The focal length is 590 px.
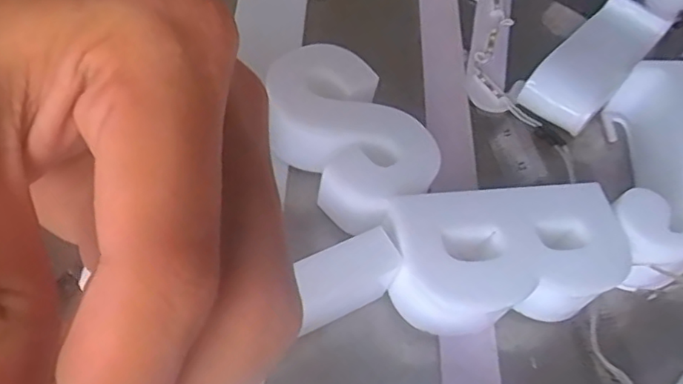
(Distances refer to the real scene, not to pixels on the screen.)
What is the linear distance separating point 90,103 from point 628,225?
0.937ft

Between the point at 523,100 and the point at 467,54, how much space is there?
59 mm

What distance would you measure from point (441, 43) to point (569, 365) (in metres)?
0.229

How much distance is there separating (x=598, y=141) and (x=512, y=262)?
0.154 m

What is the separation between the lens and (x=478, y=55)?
419 millimetres

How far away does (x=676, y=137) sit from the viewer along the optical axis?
1.226 feet

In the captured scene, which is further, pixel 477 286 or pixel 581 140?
pixel 581 140

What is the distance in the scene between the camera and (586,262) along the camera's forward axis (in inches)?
11.56

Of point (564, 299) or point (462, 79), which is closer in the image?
point (564, 299)

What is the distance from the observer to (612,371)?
1.012 ft

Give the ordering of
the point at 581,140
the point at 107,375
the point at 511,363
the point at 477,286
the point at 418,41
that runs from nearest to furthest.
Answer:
the point at 107,375
the point at 477,286
the point at 511,363
the point at 581,140
the point at 418,41

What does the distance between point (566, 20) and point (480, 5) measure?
74 mm

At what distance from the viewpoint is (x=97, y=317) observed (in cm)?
7.7

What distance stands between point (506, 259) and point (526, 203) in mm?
34

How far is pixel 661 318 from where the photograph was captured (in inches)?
13.48

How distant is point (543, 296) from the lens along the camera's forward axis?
0.298 meters

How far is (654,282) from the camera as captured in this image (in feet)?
1.066

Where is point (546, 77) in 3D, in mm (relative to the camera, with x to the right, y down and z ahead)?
(123, -70, 374)

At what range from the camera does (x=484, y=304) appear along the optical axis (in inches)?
10.96

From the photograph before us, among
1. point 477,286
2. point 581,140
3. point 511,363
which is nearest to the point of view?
point 477,286

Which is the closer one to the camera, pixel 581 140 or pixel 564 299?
pixel 564 299

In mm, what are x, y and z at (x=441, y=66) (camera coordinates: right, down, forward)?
(69, -88, 420)

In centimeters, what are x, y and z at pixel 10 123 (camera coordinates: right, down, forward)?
(-5.9, -1.2, 9.8)
